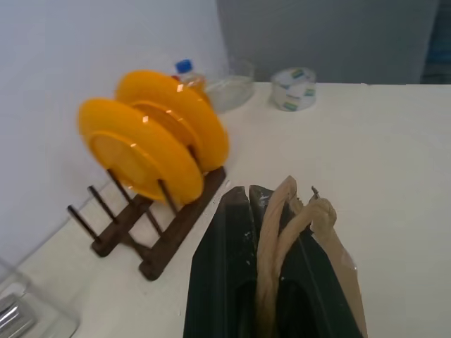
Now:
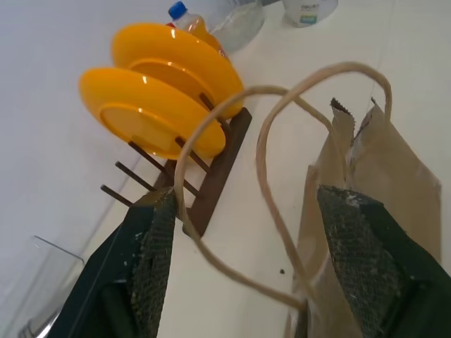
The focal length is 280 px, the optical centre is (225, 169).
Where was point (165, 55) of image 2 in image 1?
[166, 103]
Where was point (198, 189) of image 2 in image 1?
[163, 231]
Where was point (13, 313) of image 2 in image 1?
out of view
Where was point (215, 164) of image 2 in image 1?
[184, 211]
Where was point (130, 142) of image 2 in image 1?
[108, 170]
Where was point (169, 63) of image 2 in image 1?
[168, 111]
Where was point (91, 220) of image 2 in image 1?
[36, 238]
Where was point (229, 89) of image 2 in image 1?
[215, 147]
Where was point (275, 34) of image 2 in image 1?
[260, 108]
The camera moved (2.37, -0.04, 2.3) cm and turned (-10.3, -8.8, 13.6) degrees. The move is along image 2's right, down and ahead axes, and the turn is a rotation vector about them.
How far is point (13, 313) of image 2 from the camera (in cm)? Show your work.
Same point in image 1: out of view, so can't triangulate
Depth by eye ~ 37.6 cm
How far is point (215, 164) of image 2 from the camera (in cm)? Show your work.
Same point in image 1: (184, 211)
Lens distortion: small
Without the rotation = (184, 211) rotated by (10.3, 8.8, -13.6) degrees = (232, 164)
Shift in x = 232 - 215 = 17 px
Pixels from centre = 232 - 225 = 7 px
Depth = (focal length * move right - pixels from centre * move ahead) / shift = (280 * 2.37 - 7 * 2.3) / 17 = (663.6 - 16.1) / 17 = 647.5 / 17 = 38.1 cm
